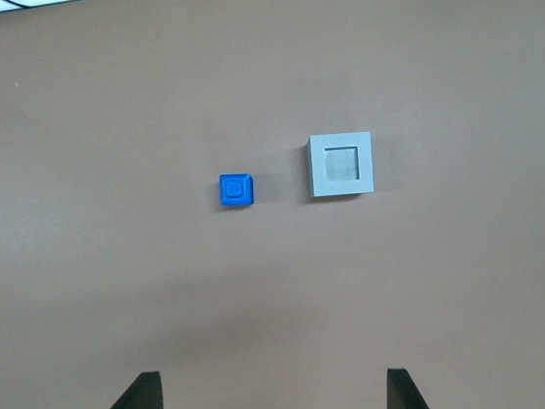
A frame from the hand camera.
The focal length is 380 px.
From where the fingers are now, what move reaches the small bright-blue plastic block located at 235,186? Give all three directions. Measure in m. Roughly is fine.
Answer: left 0.09 meters / up 0.07 meters / forward 0.42 meters
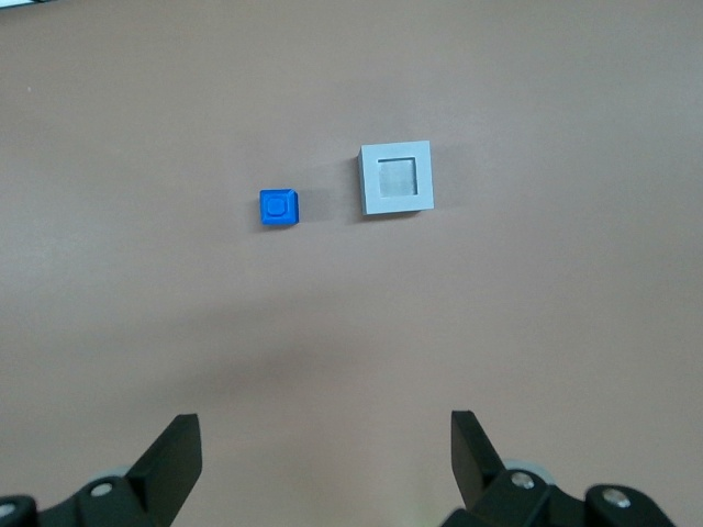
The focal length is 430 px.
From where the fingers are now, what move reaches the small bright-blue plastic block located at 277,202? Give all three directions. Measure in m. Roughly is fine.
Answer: left 0.10 meters / up 0.08 meters / forward 0.42 meters
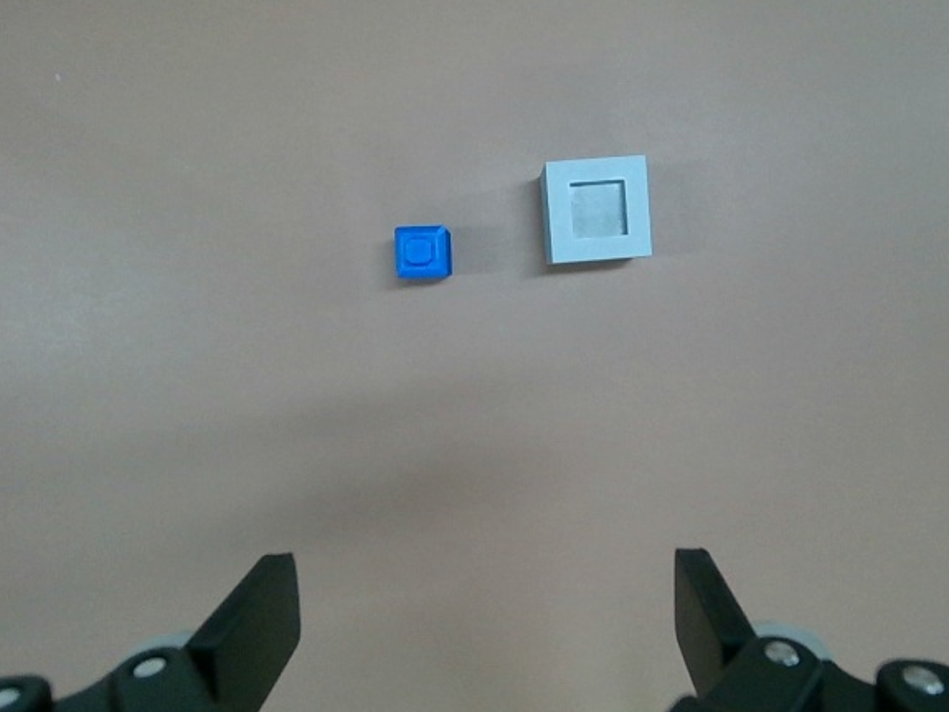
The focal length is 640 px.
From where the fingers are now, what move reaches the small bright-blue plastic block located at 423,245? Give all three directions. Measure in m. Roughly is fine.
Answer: left 0.09 meters / up 0.07 meters / forward 0.43 meters
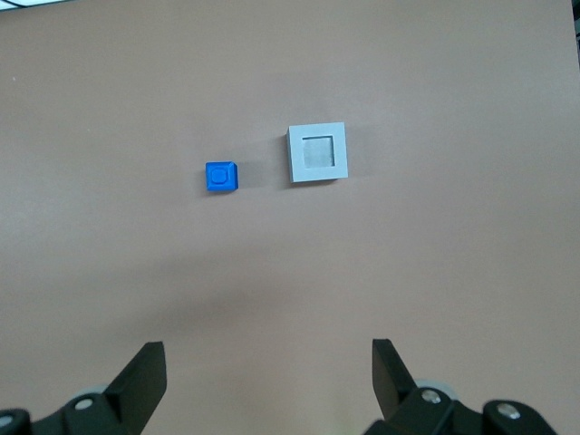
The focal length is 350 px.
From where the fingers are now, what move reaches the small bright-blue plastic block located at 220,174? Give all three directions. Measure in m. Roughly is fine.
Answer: left 0.11 meters / up 0.07 meters / forward 0.42 meters
